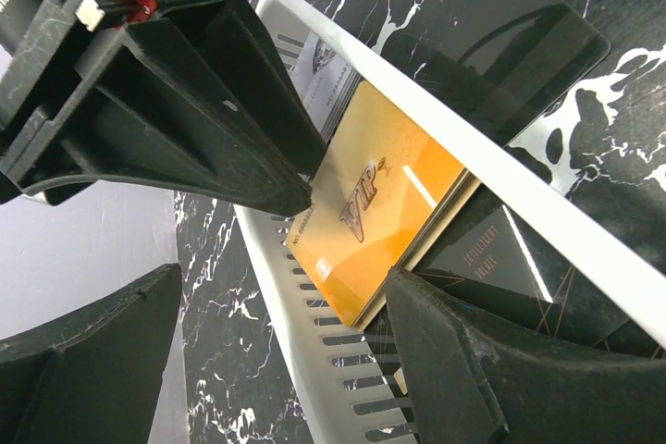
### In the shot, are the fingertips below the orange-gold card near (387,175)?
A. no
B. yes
B.

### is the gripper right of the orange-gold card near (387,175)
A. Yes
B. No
B.

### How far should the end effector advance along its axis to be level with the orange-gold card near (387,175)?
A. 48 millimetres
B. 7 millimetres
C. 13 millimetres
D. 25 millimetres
D.

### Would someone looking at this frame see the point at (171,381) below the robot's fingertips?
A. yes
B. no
A.

